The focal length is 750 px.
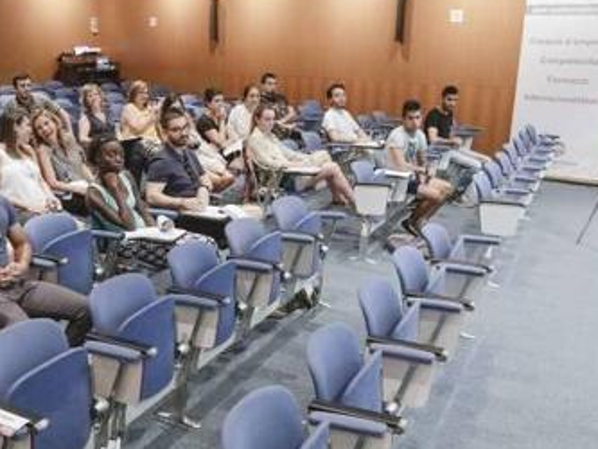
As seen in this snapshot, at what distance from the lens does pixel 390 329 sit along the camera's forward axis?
12.4 ft

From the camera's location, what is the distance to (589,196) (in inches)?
422

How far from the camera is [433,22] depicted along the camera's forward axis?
41.0 ft

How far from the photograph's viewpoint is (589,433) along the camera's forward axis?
4.13 meters

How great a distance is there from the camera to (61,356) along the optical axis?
264 centimetres

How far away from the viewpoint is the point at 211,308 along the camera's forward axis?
370cm

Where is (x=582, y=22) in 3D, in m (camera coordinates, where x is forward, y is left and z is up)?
(11.35, -3.80, 2.75)

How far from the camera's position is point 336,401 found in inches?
115

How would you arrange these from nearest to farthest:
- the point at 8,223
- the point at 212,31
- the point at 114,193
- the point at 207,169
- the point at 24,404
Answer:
the point at 24,404 < the point at 8,223 < the point at 114,193 < the point at 207,169 < the point at 212,31

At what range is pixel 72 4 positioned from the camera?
1657cm

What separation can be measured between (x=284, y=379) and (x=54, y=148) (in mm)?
3310

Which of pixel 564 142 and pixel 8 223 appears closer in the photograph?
pixel 8 223

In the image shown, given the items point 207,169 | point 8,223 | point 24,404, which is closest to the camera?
point 24,404

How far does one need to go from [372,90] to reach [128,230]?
346 inches

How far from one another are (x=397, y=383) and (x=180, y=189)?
3.28m

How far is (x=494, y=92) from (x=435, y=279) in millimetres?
8416

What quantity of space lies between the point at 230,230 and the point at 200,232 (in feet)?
3.55

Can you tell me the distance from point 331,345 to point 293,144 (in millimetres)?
6901

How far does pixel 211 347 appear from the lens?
3841 millimetres

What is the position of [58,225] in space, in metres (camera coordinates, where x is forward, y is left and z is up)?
(4.67, 1.57, 0.00)

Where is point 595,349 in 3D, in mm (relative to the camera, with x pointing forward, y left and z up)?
(5323, -1927, -848)

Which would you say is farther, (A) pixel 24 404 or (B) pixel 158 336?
(B) pixel 158 336

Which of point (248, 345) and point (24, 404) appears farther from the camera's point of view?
point (248, 345)
